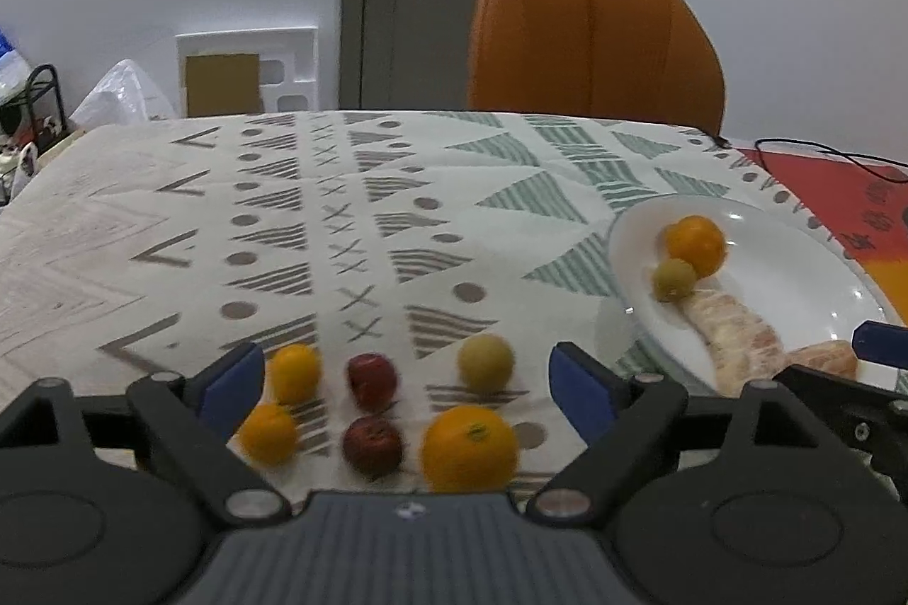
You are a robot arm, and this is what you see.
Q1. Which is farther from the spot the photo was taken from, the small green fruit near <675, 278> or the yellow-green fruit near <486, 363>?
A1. The small green fruit.

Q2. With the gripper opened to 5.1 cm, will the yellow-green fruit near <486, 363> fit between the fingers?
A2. Yep.

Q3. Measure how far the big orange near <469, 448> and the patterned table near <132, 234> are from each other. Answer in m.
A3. Around 0.258 m.

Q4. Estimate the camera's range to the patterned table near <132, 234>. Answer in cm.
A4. Around 31.5 cm.

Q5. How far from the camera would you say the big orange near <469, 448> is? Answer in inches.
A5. Around 7.0 in.

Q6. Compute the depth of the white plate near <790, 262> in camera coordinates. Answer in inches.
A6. Around 11.9 in.

